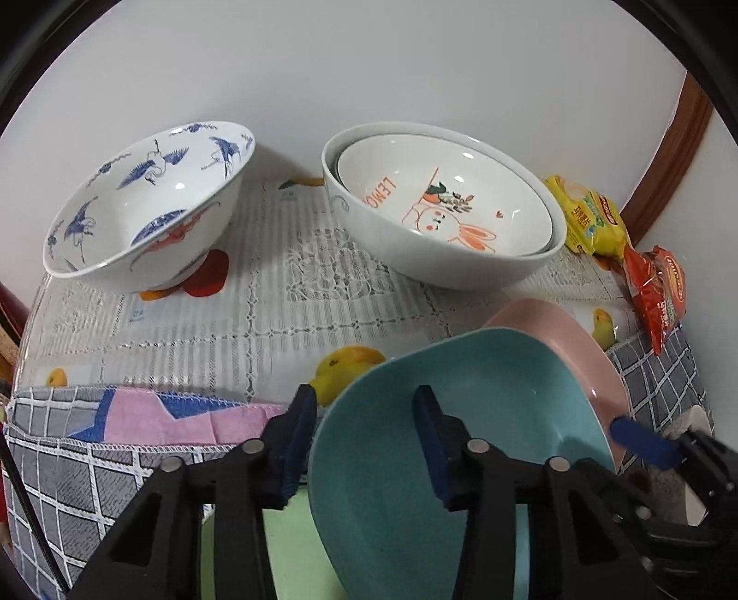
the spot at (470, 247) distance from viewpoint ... 22 cm.
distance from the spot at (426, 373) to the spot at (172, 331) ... 17 cm.
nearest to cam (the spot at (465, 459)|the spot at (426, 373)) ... The spot at (465, 459).
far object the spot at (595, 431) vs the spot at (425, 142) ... The spot at (425, 142).
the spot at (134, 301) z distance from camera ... 17 cm.
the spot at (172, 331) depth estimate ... 16 cm.
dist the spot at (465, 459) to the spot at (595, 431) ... 9 cm.
